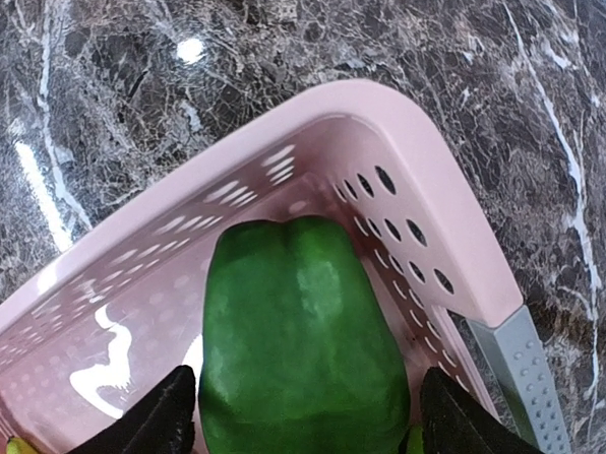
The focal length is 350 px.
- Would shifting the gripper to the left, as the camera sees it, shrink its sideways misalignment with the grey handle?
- no
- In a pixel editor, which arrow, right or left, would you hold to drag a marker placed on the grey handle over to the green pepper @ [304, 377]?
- left
